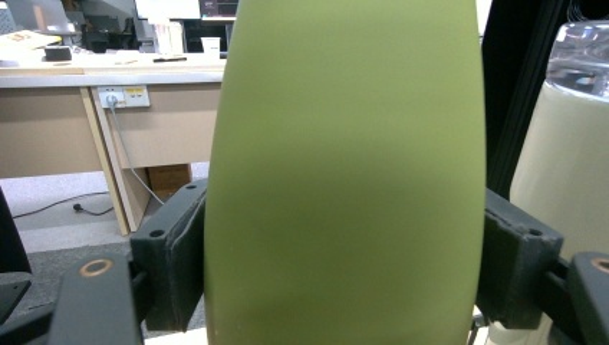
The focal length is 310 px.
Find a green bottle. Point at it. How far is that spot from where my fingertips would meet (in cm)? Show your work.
Where the fingertips would meet: at (330, 193), depth ≈ 11.4 cm
Green bottle: at (345, 178), depth ≈ 5.9 cm
Ahead = object depth - fingertip depth = 5.9 - 11.4 = -5.5 cm
Right of the fingertips ≈ -0.2 cm
Down from the fingertips ≈ -0.6 cm
Total distance = √(ahead² + right² + down²) = √((-5.5)² + (-0.2)² + (-0.6)²) = 5.5 cm
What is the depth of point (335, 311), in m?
0.06
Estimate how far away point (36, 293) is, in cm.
114.3
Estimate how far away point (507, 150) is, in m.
1.32
